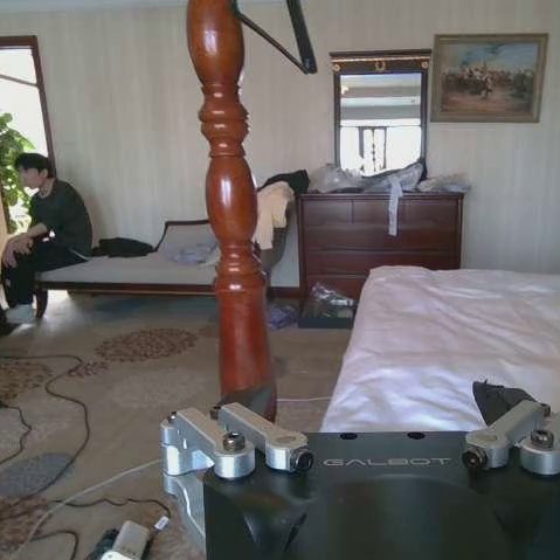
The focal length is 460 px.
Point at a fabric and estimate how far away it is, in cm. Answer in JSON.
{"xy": [61, 211], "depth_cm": 321.0}
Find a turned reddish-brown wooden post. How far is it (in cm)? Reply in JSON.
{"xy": [214, 29], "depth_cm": 64.5}
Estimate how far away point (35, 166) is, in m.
3.112
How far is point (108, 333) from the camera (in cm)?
304.0
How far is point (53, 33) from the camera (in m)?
3.654
